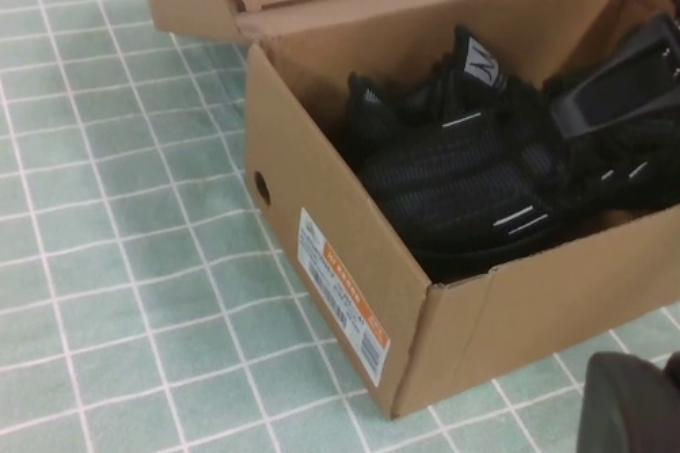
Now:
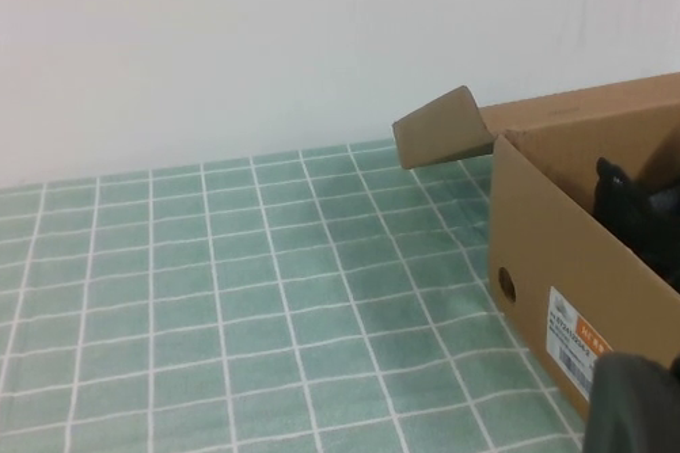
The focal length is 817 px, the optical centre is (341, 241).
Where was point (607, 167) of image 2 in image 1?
[358, 83]
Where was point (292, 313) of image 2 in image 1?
[38, 213]
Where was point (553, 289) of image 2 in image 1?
[303, 210]
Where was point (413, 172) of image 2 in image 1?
[169, 33]
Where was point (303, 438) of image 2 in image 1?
[54, 363]
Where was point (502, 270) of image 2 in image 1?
[258, 174]
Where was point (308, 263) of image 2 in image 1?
[54, 149]
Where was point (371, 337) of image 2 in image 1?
[125, 241]
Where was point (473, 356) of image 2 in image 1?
[228, 261]
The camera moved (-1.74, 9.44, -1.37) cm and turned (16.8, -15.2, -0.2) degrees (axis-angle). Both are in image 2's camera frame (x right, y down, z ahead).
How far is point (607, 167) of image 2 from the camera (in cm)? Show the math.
In image 1: (358, 83)
Lens distortion: small
Without the rotation = (358, 83) rotated by (-16.8, 15.2, 0.2) degrees = (581, 325)
Parallax in y = 325 - 167 = 158 px
Pixels from centre = 325 - 241 = 84 px
Depth = (focal length * move down - pixels from centre * move ahead) / parallax = (817 * 9.44 - 84 * (-1.37)) / 158 = (7712.48 - (-115.08)) / 158 = 7827.56 / 158 = 49.5 cm
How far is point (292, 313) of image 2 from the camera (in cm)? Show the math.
In image 1: (38, 213)
Lens distortion: small
Without the rotation = (38, 213) rotated by (-16.8, 15.2, 0.2) degrees = (263, 452)
Parallax in y = 452 - 313 = 139 px
Pixels from centre = 452 - 241 = 211 px
Depth = (focal length * move down - pixels from centre * move ahead) / parallax = (817 * 9.44 - 211 * (-1.37)) / 139 = (7712.48 - (-289.07)) / 139 = 8001.55 / 139 = 57.6 cm
